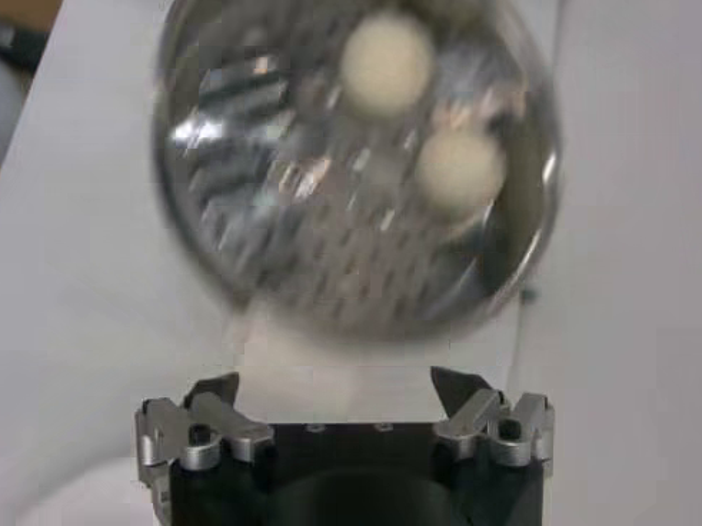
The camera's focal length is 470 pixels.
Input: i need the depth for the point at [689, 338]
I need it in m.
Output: Approximately 0.560 m.
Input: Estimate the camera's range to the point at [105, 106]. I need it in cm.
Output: Approximately 45.8 cm.
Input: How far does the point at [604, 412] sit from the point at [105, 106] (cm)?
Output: Approximately 63.8 cm.
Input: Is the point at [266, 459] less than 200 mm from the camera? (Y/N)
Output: Y.
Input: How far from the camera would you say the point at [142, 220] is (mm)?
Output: Approximately 453 mm.
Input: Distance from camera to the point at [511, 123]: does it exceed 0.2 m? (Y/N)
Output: Y.
